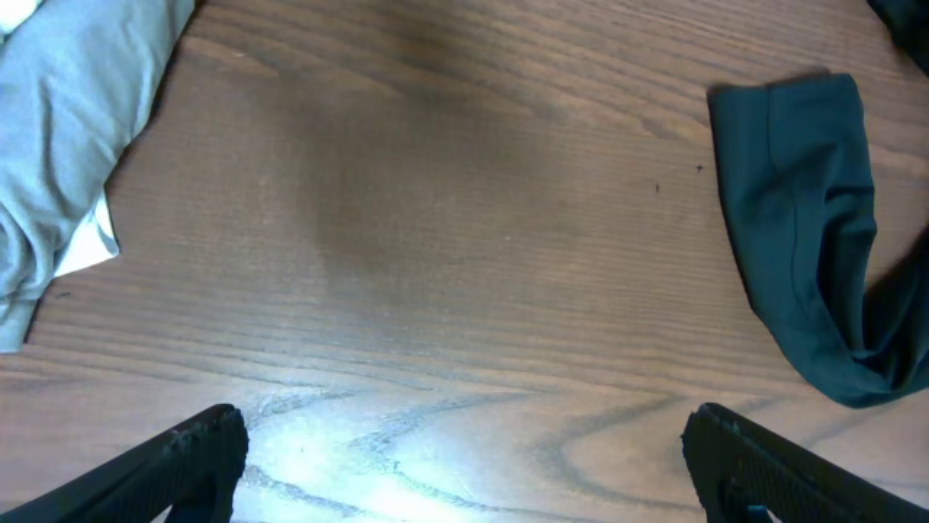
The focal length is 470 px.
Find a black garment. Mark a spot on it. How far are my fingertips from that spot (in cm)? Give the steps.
Where the fingertips would meet: pixel (463, 429), depth ≈ 9.5 cm
Black garment: pixel (788, 125), depth ≈ 35.1 cm
Forward = object depth - fingertip depth = 35.1 - 9.5 = 25.6 cm
Right of the fingertips ≈ 24.2 cm
Down from the fingertips ≈ -13.6 cm
Total distance = √(forward² + right² + down²) = √(25.6² + 24.2² + (-13.6)²) = 37.8 cm
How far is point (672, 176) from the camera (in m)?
0.333
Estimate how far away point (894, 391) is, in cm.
33.6
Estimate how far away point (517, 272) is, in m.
0.304
